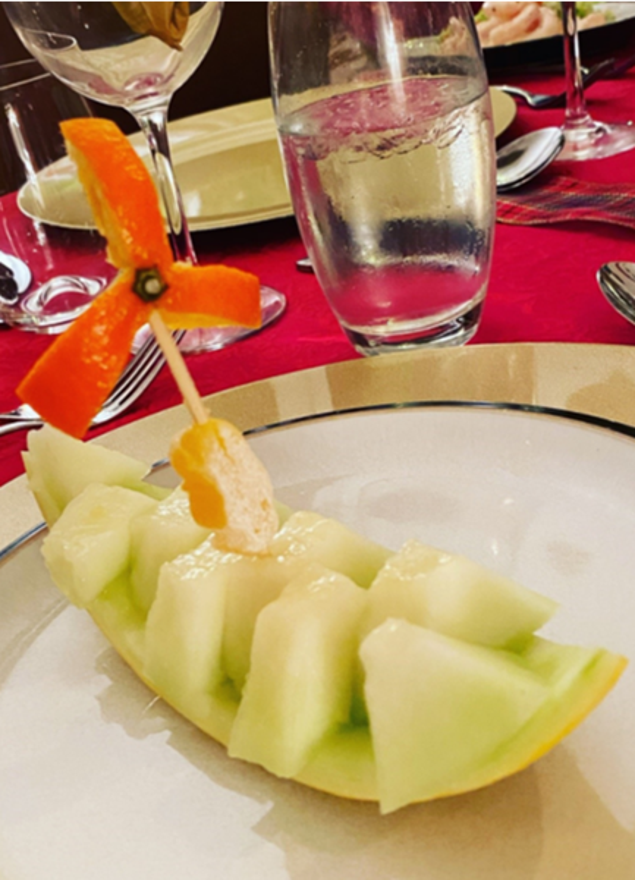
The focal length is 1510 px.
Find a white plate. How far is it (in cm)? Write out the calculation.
Position in the image: (207, 169)
Opposite edges: (22, 204), (515, 112)
Apparent size = sqrt((515 - 22)^2 + (204 - 112)^2) = 502 px
Actual size ≈ 27.8 cm
Distance = focal length * actual size / apparent size = 1510 * 27.8 / 502 = 83.6 cm
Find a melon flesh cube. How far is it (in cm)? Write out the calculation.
Position in the image: (299, 672)
Opposite edges: (267, 769), (333, 572)
Apparent size = sqrt((333 - 267)^2 + (769 - 572)^2) = 208 px
Actual size ≈ 5.0 cm
Distance = focal length * actual size / apparent size = 1510 * 5.0 / 208 = 36.3 cm
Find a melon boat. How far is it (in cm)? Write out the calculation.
Position in the image: (316, 638)
Opposite edges: (34, 493), (562, 735)
Apparent size = sqrt((562 - 34)^2 + (735 - 493)^2) = 581 px
Actual size ≈ 14.2 cm
Distance = focal length * actual size / apparent size = 1510 * 14.2 / 581 = 36.9 cm
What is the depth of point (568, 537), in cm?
42.2
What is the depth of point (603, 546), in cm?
41.4
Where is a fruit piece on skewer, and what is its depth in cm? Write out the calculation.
Position in the image: (159, 307)
Opposite edges: (76, 119), (229, 547)
Apparent size = sqrt((229 - 76)^2 + (547 - 119)^2) = 455 px
Actual size ≈ 11.4 cm
Distance = focal length * actual size / apparent size = 1510 * 11.4 / 455 = 37.8 cm
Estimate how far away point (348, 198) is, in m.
0.544
